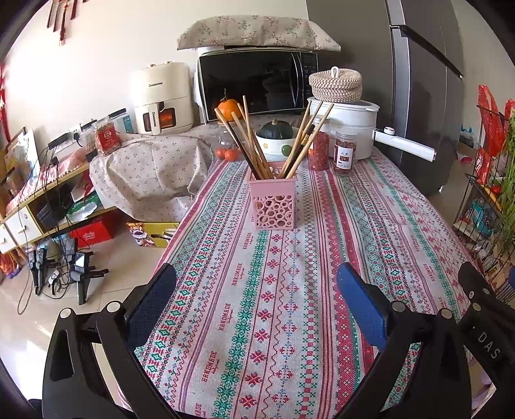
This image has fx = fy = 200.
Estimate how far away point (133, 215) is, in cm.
71.1
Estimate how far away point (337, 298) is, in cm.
23.6
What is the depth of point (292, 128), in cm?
60.2
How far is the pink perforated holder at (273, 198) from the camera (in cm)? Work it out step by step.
Physical size ≈ 7.3 cm
Edge pixels: (251, 199), (294, 201)
Size in pixels = √((294 − 251)² + (201 − 199)²) = 43 px
Depth = focal length × physical size ÷ size in pixels = 200 × 7.3 ÷ 43 = 34.0 cm
